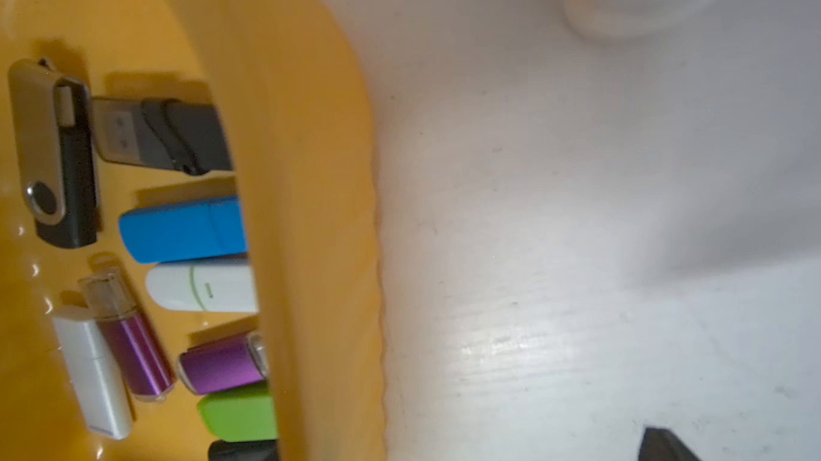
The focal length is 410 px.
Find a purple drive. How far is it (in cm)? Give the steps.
Position in the image: (123, 323)
Opposite edges: (98, 272), (160, 399)
Span in the image = sqrt((160 - 98)**2 + (399 - 272)**2) = 141 px
Physical span ~ 5.1 cm
Distance = focal length * physical span / span in the image = 410 * 5.1 / 141 = 14.8 cm
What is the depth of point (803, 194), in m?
0.104
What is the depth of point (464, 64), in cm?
10.8
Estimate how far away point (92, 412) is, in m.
0.170
